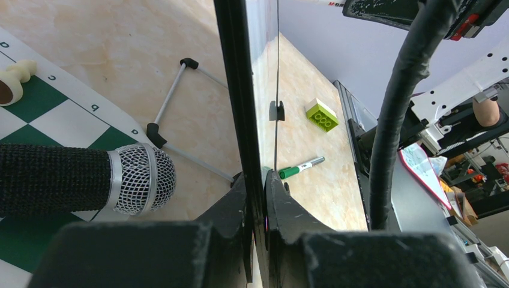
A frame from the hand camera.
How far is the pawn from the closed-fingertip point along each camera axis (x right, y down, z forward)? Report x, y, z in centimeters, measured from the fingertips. -16.8, -6.9, 3.0
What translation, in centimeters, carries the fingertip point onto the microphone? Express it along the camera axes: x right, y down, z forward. -10.9, 0.0, -1.1
